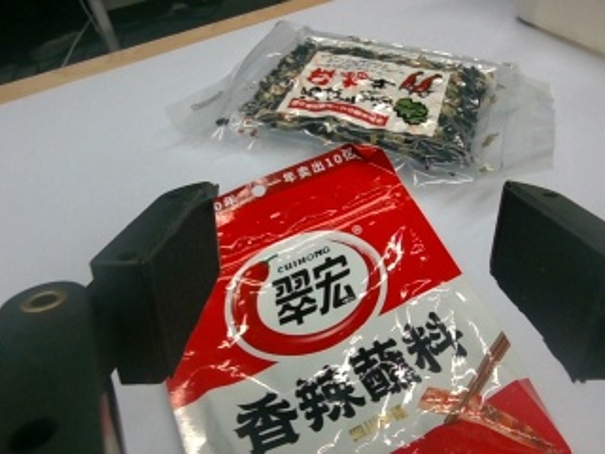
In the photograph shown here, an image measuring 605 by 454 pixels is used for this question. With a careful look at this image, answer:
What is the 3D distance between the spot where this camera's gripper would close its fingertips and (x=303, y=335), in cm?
11.2

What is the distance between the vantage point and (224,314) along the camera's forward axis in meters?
0.21

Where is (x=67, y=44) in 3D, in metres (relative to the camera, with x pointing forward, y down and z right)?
(1.851, -0.795, -1.022)

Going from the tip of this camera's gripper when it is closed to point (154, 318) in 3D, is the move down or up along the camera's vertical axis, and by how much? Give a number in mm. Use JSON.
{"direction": "down", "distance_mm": 21}

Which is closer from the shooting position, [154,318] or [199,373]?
[154,318]

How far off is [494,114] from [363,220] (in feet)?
0.49

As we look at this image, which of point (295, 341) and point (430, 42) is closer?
point (295, 341)

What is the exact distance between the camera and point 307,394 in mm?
185

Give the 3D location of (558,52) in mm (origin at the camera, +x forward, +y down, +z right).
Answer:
(385, -172, 252)

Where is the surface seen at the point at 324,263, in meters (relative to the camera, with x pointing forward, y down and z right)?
(0.221, 0.020, 0.012)

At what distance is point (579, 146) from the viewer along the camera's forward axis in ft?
0.96

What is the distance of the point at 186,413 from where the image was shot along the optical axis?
0.606 feet

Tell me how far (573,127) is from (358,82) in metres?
0.17

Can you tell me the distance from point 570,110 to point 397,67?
14.7 centimetres

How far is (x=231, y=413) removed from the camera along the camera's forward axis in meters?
0.18

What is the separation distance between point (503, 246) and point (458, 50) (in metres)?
0.36

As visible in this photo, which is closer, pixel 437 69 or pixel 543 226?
pixel 543 226

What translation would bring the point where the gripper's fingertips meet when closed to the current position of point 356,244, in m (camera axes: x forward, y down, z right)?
(0.118, 0.014, 0.018)

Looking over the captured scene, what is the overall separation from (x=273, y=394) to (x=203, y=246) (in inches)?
4.52

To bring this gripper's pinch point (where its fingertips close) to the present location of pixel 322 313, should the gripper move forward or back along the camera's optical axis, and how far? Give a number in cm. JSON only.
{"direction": "forward", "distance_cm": 10.2}

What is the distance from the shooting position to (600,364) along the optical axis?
0.08 m

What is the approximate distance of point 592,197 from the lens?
259 millimetres

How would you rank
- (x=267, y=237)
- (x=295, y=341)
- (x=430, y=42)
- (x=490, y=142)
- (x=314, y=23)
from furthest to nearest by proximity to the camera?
1. (x=314, y=23)
2. (x=430, y=42)
3. (x=490, y=142)
4. (x=267, y=237)
5. (x=295, y=341)

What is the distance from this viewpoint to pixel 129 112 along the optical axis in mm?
351

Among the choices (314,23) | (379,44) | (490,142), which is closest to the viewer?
(490,142)

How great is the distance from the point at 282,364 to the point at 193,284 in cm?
11.8

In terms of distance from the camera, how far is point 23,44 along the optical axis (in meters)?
1.78
